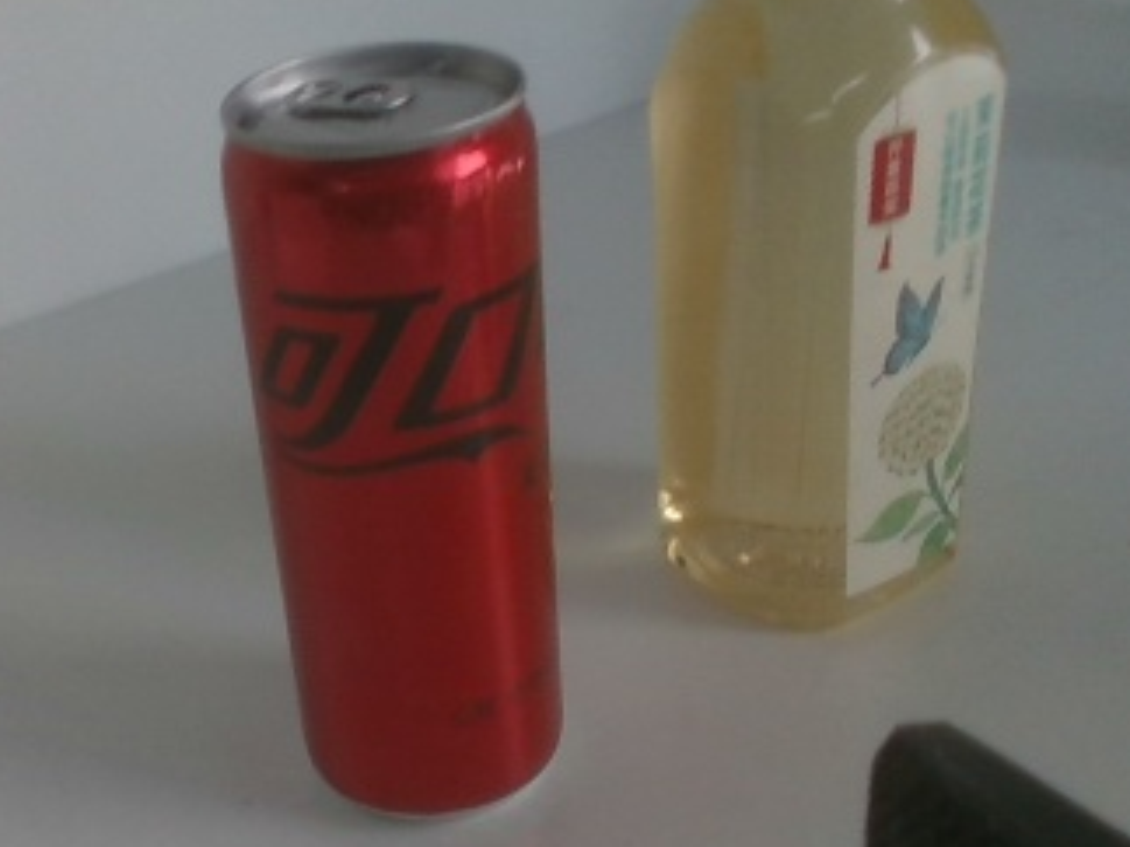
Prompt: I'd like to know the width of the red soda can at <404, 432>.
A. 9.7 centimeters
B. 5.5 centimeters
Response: B.

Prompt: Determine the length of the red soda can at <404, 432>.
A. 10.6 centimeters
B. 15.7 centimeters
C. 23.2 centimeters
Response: B.

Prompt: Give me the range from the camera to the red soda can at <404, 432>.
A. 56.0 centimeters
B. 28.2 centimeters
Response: B.

